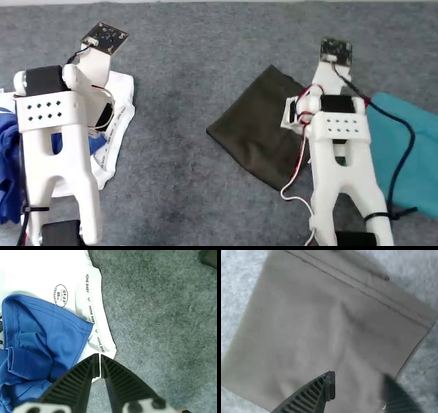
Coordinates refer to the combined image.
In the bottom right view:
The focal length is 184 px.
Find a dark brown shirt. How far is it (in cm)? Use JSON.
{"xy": [316, 330], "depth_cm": 19.5}
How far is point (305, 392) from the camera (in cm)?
10.8
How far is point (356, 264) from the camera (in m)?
0.19
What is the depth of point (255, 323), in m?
0.20
